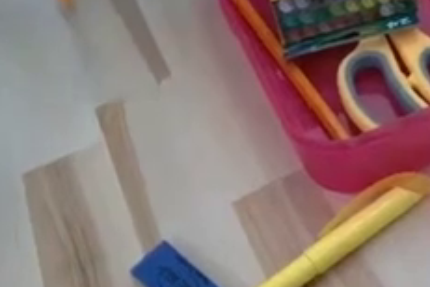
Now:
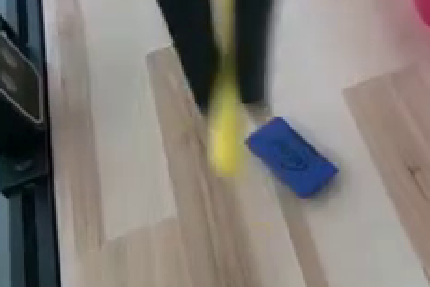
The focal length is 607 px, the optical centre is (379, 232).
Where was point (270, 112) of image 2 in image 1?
[157, 237]
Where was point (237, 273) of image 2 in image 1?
out of view
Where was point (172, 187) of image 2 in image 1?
out of view
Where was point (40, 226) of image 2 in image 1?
out of view
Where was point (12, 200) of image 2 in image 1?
out of view
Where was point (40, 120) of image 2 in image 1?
out of view
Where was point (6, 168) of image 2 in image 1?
out of view
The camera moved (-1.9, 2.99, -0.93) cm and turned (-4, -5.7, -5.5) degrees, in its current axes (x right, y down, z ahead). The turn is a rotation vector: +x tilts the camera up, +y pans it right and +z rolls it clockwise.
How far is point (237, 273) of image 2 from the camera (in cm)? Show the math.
In image 1: out of view, so can't triangulate
Estimated depth ~ 24.4 cm
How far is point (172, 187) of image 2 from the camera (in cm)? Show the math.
In image 1: out of view, so can't triangulate
Estimated depth ~ 27.3 cm
